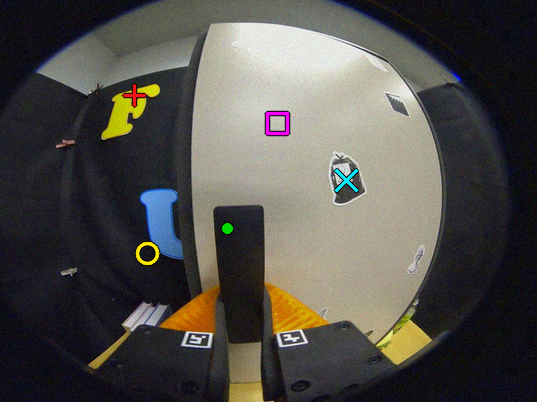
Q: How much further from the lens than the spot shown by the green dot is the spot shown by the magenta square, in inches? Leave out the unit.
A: 1.6
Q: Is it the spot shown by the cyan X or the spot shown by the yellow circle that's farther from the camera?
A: spot shown by the yellow circle
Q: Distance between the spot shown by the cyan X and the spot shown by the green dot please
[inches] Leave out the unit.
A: 4.6
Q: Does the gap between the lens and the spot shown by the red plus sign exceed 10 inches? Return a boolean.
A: true
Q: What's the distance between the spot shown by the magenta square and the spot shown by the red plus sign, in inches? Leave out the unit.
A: 31.5
